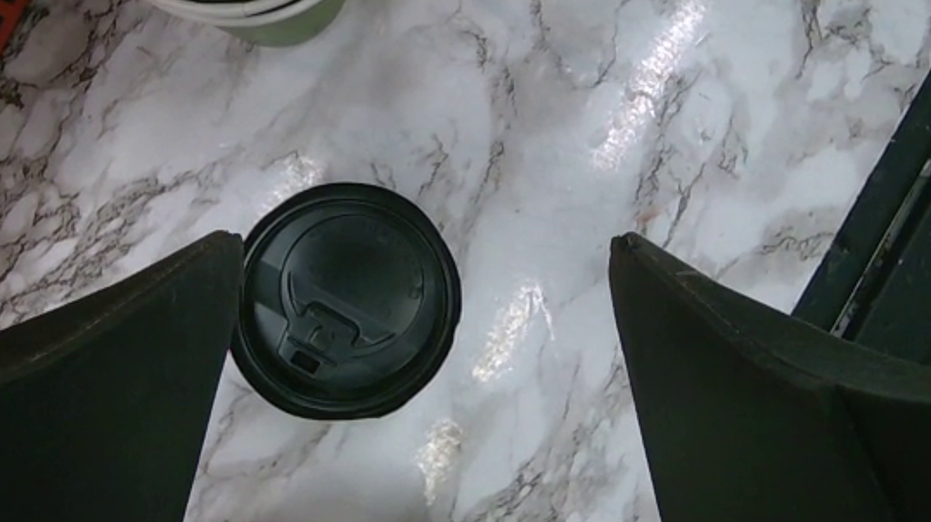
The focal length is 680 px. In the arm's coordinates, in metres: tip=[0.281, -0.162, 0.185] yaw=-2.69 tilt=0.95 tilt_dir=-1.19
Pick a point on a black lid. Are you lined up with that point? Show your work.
Black lid: at (350, 299)
Where the gripper would land if lowered vertically: (406, 234)
Gap right in the picture ≈ -0.023 m
Gap up in the picture ≈ -0.027 m
Picture right, in the arm's axes = (cos(yaw), sin(yaw)) = (cos(-2.69), sin(-2.69)) = (-0.900, -0.436)
Picture up, in the arm's axes = (-sin(yaw), cos(yaw)) = (0.436, -0.900)
Move = gap right * picture right + gap up * picture up = -0.023 * (-0.900, -0.436) + (-0.027) * (0.436, -0.900) = (0.009, 0.034) m
New position = tip + move = (0.281, -0.162) + (0.009, 0.034) = (0.290, -0.128) m
Length of the move = sqrt(0.009^2 + 0.034^2) = 0.035 m
Lined up (within 0.02 m)? 0.035 >= 0.02, so no
